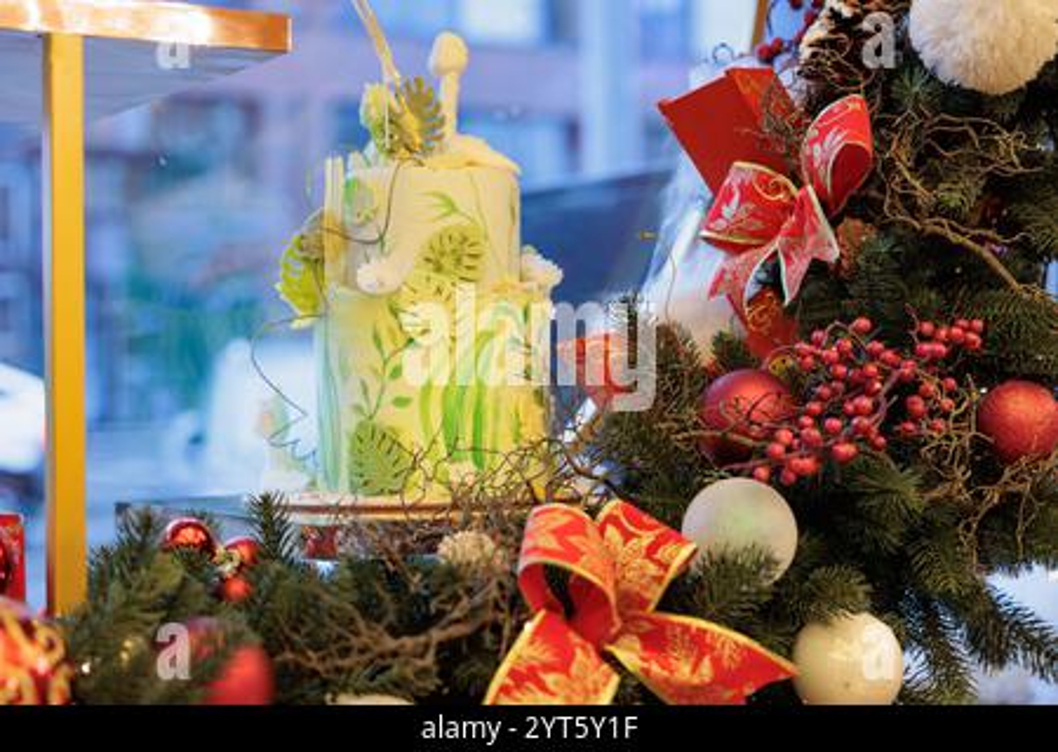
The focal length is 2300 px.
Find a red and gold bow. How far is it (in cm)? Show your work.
Location: (619, 619)
Endpoints: (520, 576), (788, 677)
Span in pixels = sqrt((788 - 520)**2 + (677 - 576)**2) = 286 px
True span ~ 18.9 cm
Distance = focal length * true span / span in pixels = 2300 * 18.9 / 286 = 152.0 cm
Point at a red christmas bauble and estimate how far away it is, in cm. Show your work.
Location: (744, 412)
Endpoints: (706, 452), (777, 379)
Span in pixels = sqrt((777 - 706)**2 + (452 - 379)**2) = 102 px
True span ~ 7.5 cm
Distance = focal length * true span / span in pixels = 2300 * 7.5 / 102 = 169.1 cm
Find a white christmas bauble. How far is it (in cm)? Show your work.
Location: (744, 520)
Endpoints: (690, 506), (795, 534)
Span in pixels = sqrt((795 - 690)**2 + (534 - 506)**2) = 109 px
True span ~ 7.6 cm
Distance = focal length * true span / span in pixels = 2300 * 7.6 / 109 = 160.4 cm
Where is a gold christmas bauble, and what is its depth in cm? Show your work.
Location: (847, 661)
Endpoints: (795, 663), (901, 661)
Span in pixels = sqrt((901 - 795)**2 + (663 - 661)**2) = 106 px
True span ~ 7.4 cm
Distance = focal length * true span / span in pixels = 2300 * 7.4 / 106 = 160.6 cm
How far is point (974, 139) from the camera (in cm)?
179.9
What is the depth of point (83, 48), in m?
1.840
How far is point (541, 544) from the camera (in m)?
1.493
